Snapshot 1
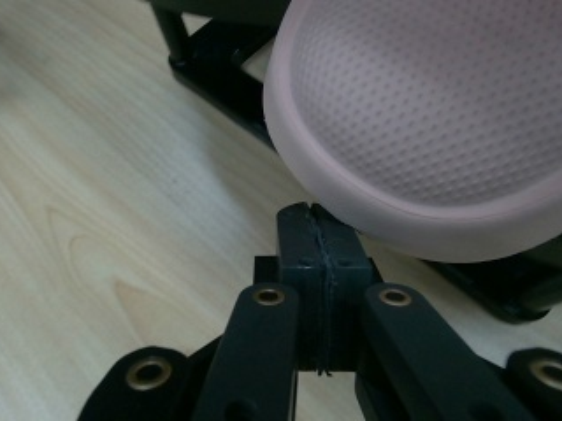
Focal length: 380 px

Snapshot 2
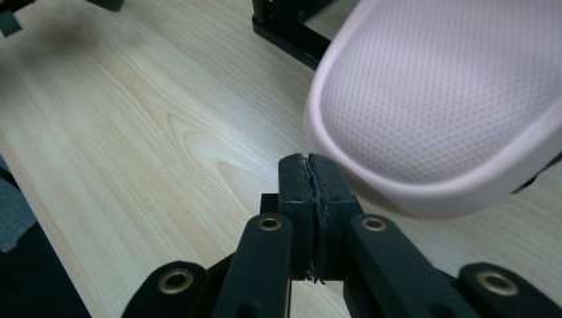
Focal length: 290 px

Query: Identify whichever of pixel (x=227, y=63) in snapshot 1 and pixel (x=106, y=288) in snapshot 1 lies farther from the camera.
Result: pixel (x=227, y=63) in snapshot 1
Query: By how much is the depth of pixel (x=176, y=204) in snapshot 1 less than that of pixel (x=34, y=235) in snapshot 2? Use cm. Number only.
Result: 6.1
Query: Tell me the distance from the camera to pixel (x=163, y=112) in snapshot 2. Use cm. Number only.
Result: 25.5
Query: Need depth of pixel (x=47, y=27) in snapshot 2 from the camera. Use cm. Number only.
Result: 33.2
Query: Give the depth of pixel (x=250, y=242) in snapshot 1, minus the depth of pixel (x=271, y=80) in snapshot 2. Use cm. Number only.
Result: -4.9
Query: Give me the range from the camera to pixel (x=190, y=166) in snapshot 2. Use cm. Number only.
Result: 22.6
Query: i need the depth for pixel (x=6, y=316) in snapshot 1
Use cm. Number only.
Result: 20.5
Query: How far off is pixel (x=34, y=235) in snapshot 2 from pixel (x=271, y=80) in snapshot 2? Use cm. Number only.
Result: 28.1
